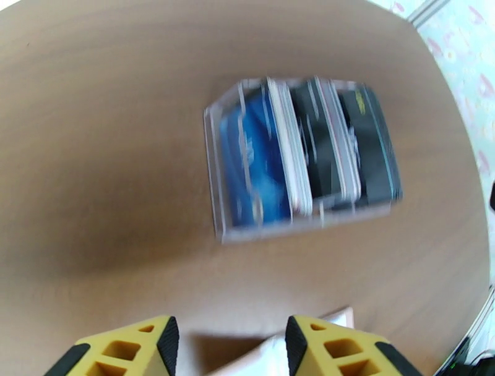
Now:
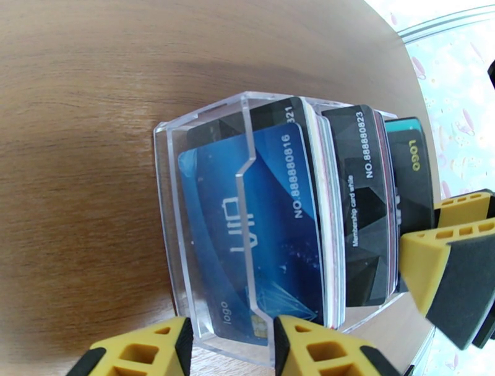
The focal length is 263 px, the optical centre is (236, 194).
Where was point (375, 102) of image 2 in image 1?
[375, 84]
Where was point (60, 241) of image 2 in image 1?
[153, 184]
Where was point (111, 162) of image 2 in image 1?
[181, 142]
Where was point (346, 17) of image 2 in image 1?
[341, 20]
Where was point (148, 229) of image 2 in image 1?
[204, 175]
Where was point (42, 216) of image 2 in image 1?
[142, 172]
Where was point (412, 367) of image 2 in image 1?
[467, 337]
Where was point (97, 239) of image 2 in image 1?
[175, 182]
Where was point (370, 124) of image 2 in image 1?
[310, 92]
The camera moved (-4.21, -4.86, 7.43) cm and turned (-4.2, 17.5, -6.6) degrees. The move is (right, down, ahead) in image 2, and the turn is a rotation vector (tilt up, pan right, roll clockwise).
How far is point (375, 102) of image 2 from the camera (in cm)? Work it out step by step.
Same point in image 1: (375, 84)
Lens distortion: too large to triangulate
Depth ≈ 23.0 cm
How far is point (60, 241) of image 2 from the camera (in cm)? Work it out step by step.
Same point in image 1: (153, 184)
Lens distortion: too large to triangulate
Depth ≈ 8.4 cm
